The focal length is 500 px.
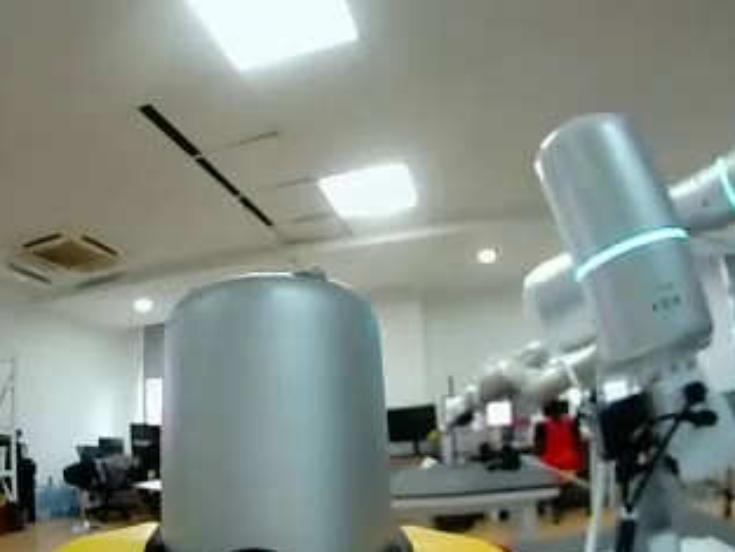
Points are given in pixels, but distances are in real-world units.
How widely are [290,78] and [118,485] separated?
169.47 inches

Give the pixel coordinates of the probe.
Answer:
(280, 515)

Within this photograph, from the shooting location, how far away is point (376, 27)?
2.107m

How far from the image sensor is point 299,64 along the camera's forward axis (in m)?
2.292

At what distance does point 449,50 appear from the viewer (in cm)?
228.1

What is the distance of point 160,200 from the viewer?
3.347m

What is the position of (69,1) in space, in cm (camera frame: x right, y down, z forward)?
(-118.5, -120.7, 158.5)

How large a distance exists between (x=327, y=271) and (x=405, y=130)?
7.076ft

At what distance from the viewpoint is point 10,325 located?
4267 mm

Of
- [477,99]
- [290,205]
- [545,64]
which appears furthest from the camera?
[290,205]

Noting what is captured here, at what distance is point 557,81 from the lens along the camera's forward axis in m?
2.514

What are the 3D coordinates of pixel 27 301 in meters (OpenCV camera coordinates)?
(-3.715, 0.224, 4.543)

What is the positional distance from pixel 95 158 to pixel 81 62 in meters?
0.887

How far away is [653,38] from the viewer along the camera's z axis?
6.934 ft

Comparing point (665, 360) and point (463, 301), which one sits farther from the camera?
point (463, 301)

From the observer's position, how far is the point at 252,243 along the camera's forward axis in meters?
4.266

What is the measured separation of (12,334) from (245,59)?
13.708ft

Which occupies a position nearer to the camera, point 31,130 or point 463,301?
point 31,130
